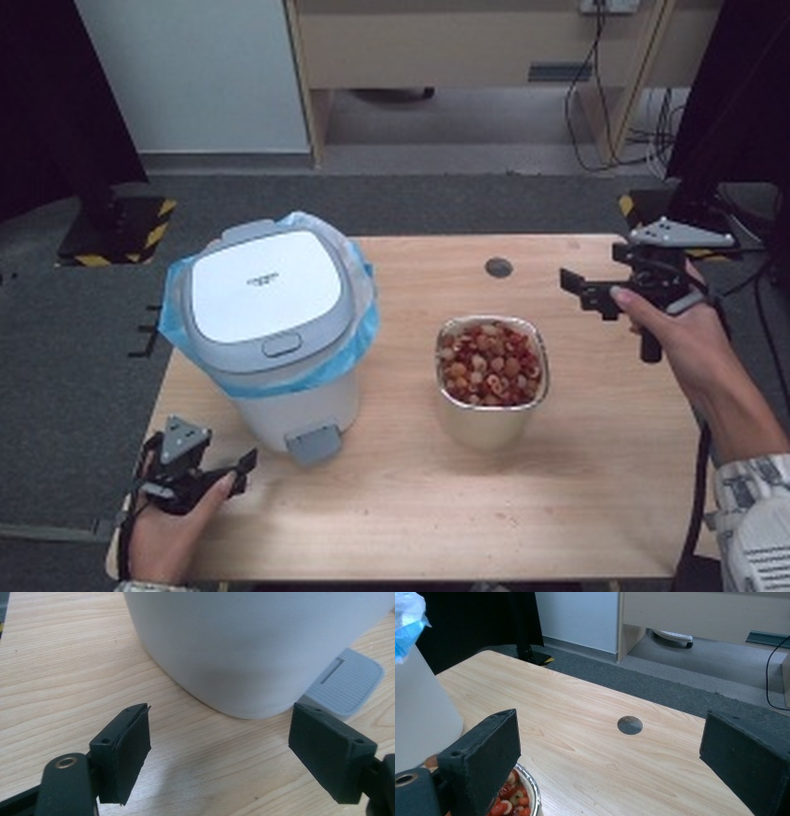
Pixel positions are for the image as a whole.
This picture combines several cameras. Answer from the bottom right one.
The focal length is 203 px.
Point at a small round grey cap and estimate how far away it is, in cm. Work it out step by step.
Pixel: (630, 726)
Endpoints: (616, 724), (642, 724)
Size in pixels = 642 - 616 = 26 px
True size: about 4.9 cm
Depth = focal length * true size / size in pixels = 203 * 4.9 / 26 = 38.3 cm
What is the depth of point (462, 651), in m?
1.506
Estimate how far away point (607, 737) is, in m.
0.381
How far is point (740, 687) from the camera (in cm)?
138.8
